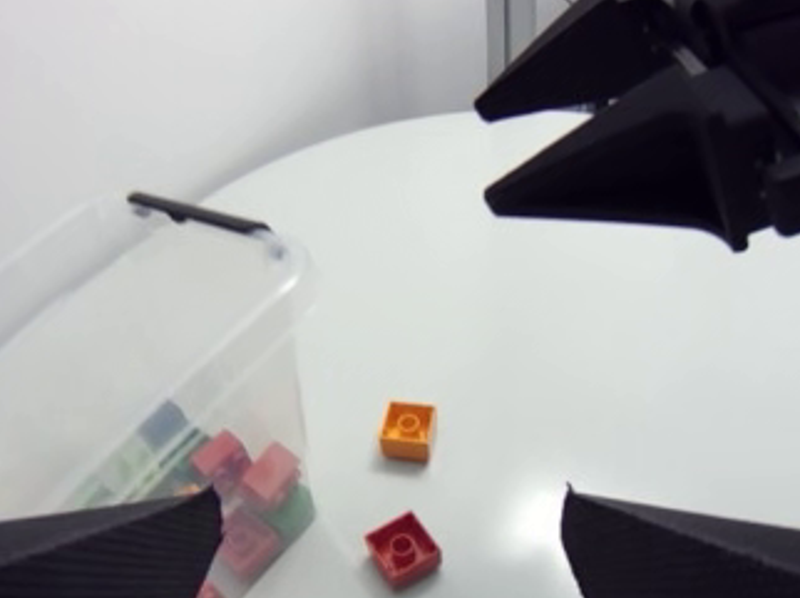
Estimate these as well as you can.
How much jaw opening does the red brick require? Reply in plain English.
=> The width of the red brick is 4 cm.
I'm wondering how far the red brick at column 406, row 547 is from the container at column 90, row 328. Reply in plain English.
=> The straight-line distance between the container and the red brick is 23 cm.
